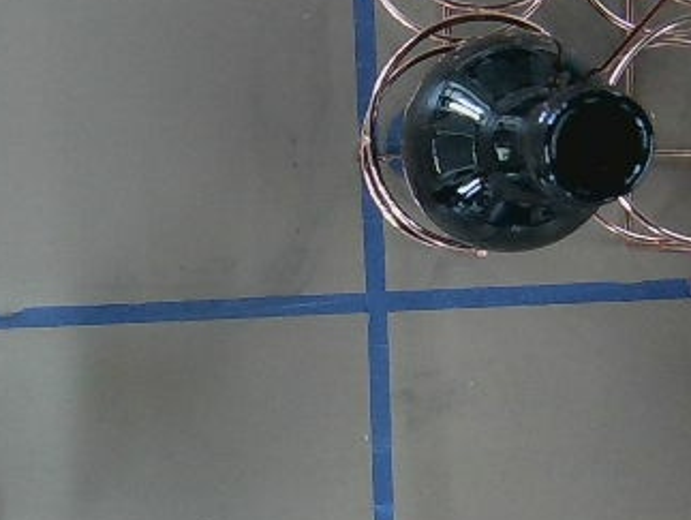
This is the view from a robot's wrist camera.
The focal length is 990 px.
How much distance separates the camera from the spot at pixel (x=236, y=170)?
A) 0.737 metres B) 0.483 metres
B

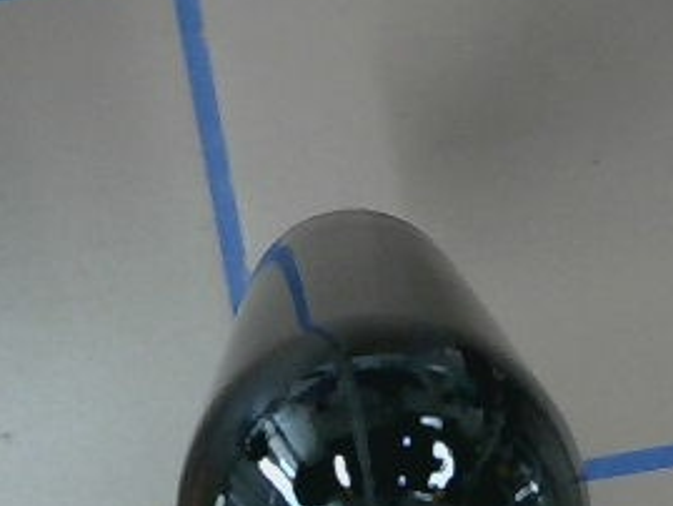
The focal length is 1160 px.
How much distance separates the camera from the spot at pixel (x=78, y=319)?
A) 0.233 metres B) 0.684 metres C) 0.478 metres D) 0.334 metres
C

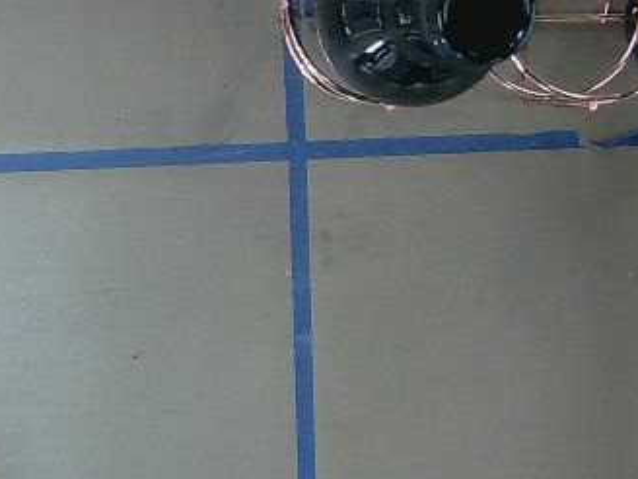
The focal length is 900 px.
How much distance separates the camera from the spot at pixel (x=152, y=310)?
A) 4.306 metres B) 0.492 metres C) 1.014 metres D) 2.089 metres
B

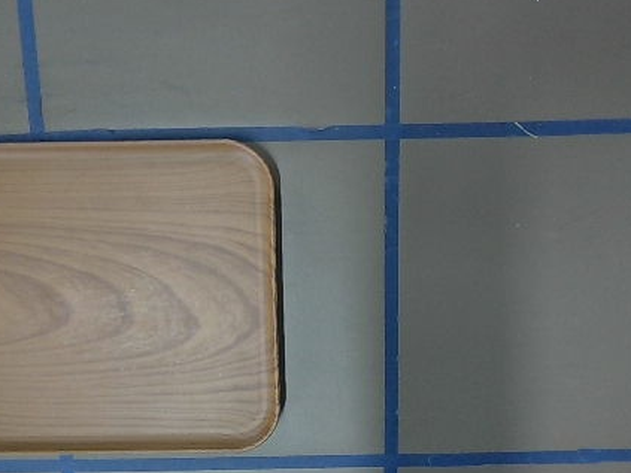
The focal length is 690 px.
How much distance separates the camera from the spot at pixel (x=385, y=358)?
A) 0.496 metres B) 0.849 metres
A

